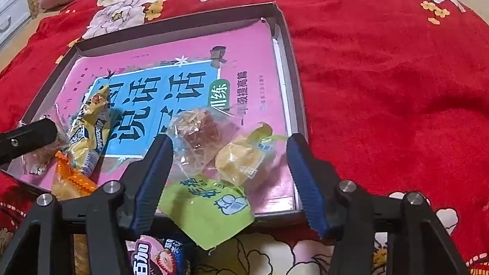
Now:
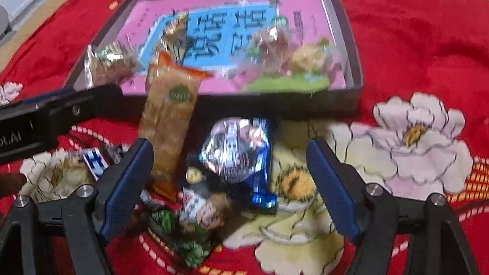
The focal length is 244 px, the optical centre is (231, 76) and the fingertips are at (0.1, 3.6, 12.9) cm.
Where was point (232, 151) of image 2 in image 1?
out of view
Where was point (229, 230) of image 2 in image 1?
out of view
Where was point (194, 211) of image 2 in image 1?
out of view
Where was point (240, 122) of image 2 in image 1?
[152, 242]
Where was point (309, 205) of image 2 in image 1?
out of view
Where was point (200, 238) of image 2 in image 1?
out of view
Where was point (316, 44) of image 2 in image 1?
[250, 138]
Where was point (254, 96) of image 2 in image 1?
[163, 219]
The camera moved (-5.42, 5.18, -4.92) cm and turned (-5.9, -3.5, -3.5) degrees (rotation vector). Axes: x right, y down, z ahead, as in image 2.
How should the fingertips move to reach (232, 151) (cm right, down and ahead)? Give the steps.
In image 1: out of view, so can't triangulate
Depth ~ 16.4 cm
Right of the camera ~ 0.1 cm
Down from the camera ~ 5.2 cm
Offset = (right, down, depth) - fingertips = (0.1, 5.2, 16.4) - (0.1, 3.6, 12.9) = (0.0, 1.6, 3.5) cm
Between the fingers? no
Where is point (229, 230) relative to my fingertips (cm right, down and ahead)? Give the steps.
In image 1: out of view, so can't triangulate
Depth ~ 13.6 cm
Right of the camera ~ -0.2 cm
Down from the camera ~ 10.0 cm
Offset = (right, down, depth) - fingertips = (-0.2, 10.0, 13.6) - (0.1, 3.6, 12.9) = (-0.3, 6.4, 0.7) cm
Between the fingers? no
